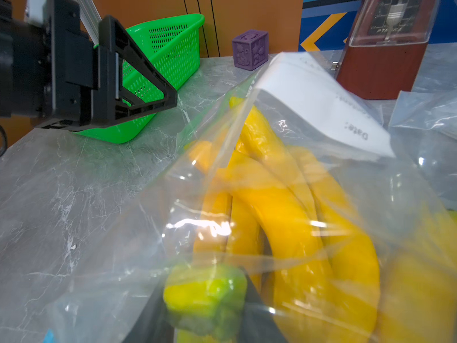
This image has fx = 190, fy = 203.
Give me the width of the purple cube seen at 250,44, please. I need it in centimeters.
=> 7.9
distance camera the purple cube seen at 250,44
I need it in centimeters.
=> 39.5
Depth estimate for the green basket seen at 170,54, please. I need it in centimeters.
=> 37.6
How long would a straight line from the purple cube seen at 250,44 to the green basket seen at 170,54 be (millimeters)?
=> 165
